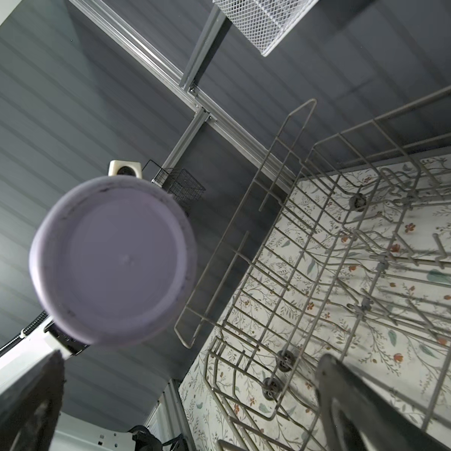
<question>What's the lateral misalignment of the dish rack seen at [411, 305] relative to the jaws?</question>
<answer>That's 11.5 inches right.</answer>
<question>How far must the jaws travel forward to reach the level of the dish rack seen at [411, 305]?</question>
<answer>The dish rack seen at [411, 305]: 7.3 inches.</answer>
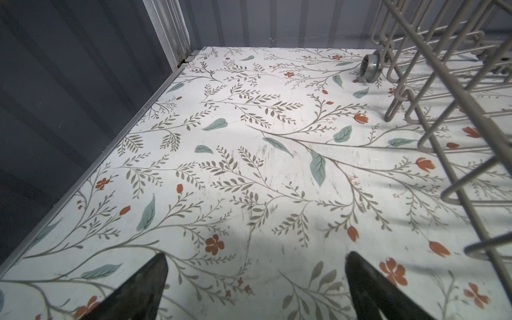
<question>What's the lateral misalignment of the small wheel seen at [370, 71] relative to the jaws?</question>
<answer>That's 5.8 inches right.</answer>
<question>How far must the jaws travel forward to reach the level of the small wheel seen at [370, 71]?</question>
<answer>The small wheel seen at [370, 71]: 7.2 inches.</answer>
